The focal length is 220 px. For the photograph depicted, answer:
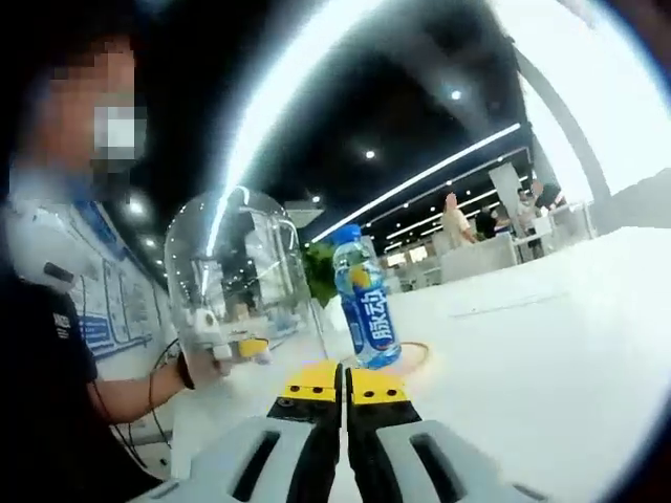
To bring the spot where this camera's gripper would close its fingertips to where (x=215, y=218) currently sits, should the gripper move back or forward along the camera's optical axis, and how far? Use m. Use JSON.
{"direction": "forward", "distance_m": 0.059}

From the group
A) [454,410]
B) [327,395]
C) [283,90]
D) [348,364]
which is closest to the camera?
[327,395]

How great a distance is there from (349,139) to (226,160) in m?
1.675

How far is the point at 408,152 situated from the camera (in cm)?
320.7

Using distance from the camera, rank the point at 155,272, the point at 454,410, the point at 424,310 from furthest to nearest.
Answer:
the point at 155,272
the point at 424,310
the point at 454,410

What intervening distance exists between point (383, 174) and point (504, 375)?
3902 millimetres

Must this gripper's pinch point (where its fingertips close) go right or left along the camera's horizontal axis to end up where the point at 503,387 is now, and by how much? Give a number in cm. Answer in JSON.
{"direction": "right", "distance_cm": 14.0}

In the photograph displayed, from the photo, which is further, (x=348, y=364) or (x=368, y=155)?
(x=368, y=155)

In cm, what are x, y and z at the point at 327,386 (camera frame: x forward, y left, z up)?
(8.1, 0.7, -5.3)

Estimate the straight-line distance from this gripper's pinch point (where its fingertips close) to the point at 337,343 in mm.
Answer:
458

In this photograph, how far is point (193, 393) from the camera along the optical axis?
30.5 centimetres

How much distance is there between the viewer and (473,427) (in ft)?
0.370

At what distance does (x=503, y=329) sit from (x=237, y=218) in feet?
1.289

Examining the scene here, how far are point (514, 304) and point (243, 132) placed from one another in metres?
2.761

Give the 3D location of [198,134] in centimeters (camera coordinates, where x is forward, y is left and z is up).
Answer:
(181.4, 165.8, 140.1)

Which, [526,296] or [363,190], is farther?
[363,190]

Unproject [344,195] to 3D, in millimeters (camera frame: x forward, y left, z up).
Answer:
(4079, 8, 1184)

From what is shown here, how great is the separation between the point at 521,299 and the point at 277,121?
2.705 meters

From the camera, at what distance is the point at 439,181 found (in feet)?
13.899

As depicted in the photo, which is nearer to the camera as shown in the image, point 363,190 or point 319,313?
point 319,313

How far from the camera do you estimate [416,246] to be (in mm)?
5179

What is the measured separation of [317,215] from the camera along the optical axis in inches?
167.80

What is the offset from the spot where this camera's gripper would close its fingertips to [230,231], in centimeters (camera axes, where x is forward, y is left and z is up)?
(6.5, 12.2, 8.1)

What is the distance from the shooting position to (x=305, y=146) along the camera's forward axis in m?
2.668

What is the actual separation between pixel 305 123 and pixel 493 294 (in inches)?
103.77

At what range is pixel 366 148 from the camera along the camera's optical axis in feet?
9.769

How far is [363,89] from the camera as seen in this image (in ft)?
6.415
